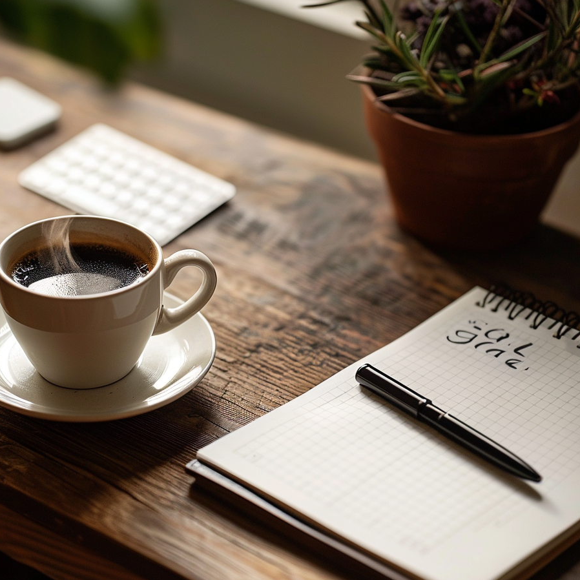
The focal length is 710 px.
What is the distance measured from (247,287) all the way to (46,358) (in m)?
0.28

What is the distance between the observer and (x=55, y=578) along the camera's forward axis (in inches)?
23.4

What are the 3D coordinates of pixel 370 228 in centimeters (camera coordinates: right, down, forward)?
(11, -8, 94)

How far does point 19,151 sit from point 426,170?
0.58 m

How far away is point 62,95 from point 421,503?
2.97 feet

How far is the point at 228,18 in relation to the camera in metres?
1.44

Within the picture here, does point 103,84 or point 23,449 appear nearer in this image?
point 23,449

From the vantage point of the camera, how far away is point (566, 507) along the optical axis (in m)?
0.53

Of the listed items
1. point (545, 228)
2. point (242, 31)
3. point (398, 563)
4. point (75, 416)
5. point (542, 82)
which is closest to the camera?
point (398, 563)

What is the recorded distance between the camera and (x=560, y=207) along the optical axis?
111 cm

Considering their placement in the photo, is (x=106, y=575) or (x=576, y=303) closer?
(x=106, y=575)

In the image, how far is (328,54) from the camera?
1326 millimetres

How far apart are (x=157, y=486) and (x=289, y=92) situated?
103 centimetres

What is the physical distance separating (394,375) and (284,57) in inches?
36.2

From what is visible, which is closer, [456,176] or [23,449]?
[23,449]

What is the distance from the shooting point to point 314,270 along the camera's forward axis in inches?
33.7

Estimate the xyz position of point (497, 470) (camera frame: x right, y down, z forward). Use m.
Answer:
(0.16, 0.14, 0.56)

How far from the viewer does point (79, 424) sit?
62 cm

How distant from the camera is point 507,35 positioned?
764 mm

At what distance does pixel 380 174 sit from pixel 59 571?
0.70m

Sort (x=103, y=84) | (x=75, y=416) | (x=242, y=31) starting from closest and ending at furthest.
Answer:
(x=75, y=416) < (x=103, y=84) < (x=242, y=31)

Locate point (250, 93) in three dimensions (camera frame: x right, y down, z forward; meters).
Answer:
(-0.08, -0.42, 1.51)

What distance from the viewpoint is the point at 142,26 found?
1.19 meters
